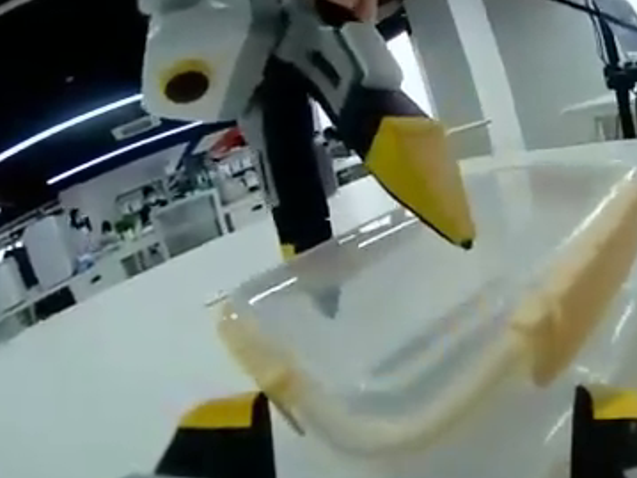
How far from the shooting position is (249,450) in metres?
0.079

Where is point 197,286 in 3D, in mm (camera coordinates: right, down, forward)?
(-204, 80, 601)

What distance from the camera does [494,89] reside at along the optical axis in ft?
13.005

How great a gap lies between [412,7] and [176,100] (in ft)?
16.718

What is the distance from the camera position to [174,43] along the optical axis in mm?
150

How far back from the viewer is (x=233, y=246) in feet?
2.846

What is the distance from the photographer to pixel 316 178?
215 mm

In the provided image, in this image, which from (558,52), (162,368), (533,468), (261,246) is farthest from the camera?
(558,52)

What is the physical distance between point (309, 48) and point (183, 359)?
29.7 cm

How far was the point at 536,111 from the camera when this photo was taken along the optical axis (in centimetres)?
432.6

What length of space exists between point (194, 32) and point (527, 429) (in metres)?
0.227

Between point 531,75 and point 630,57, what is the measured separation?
4.728 m

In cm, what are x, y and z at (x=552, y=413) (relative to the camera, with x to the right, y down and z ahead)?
(9.4, 7.7, 12.3)

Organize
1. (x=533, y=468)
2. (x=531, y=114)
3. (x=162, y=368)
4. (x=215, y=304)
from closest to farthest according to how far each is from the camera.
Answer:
(x=533, y=468), (x=162, y=368), (x=215, y=304), (x=531, y=114)

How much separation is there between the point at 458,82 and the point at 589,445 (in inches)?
184.86

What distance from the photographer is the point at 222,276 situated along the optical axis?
2.010 ft

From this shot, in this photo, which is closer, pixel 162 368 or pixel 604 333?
pixel 604 333

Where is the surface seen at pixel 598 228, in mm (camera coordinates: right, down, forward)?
(85, -2, 91)

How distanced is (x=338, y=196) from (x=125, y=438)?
0.914m

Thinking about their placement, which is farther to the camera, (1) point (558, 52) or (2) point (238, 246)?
(1) point (558, 52)

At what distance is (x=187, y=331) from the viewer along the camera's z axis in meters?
0.407

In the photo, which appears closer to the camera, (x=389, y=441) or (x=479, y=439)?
(x=389, y=441)

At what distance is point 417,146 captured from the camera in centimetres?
12.2
